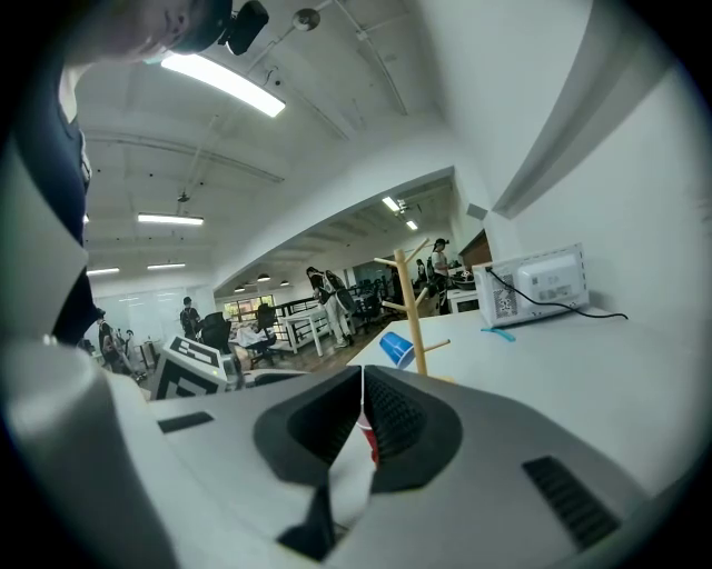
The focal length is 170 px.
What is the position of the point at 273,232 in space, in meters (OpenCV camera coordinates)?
(-1.801, -0.995, 3.049)

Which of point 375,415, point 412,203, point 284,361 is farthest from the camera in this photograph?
point 412,203

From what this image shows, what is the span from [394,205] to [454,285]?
115.15 inches

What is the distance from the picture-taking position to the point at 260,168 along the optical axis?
237.5 centimetres

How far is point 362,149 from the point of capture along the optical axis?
2.047 m

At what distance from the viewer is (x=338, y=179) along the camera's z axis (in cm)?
227.2

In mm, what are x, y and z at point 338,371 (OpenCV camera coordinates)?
(-14, 54, 92)

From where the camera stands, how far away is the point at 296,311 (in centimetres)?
351.1

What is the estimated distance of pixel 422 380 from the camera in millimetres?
79

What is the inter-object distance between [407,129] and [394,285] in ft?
11.482

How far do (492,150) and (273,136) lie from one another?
2.751 meters

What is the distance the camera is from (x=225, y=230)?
3952mm

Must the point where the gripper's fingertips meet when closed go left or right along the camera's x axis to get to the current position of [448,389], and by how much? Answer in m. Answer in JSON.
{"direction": "right", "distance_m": 0.048}

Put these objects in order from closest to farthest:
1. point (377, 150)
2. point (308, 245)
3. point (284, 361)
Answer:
point (377, 150) → point (284, 361) → point (308, 245)

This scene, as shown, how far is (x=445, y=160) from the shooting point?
1598mm

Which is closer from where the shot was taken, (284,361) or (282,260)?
(284,361)

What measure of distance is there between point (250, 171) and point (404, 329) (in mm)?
3392

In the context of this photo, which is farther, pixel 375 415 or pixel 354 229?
pixel 354 229

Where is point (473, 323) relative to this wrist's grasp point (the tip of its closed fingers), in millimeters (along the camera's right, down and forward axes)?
(510, 137, 560)

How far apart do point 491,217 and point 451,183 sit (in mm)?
2552

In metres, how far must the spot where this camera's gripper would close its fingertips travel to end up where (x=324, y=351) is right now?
3.122

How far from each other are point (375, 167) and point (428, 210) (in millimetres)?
3535

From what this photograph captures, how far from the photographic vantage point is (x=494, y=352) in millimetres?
400

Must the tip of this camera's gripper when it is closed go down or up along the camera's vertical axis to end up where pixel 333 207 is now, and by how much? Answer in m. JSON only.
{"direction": "up", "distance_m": 1.187}

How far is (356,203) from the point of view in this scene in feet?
7.244

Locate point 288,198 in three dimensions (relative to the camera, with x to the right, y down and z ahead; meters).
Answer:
(-1.378, -1.565, 2.769)

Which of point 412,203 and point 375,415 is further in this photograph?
point 412,203
